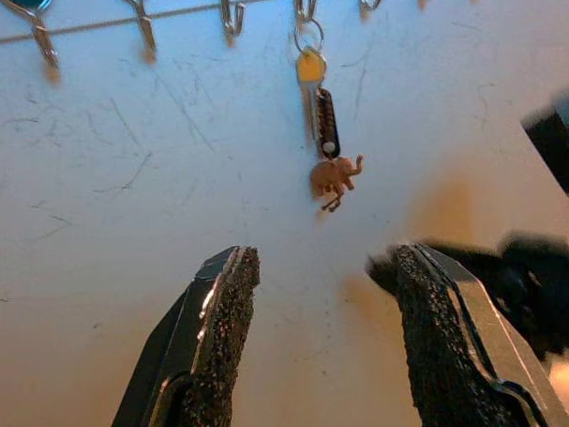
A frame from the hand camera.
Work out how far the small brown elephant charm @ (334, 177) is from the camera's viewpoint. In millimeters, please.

215 mm

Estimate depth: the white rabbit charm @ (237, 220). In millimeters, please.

White rabbit charm not found

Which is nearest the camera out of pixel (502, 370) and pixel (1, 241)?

Pixel (502, 370)

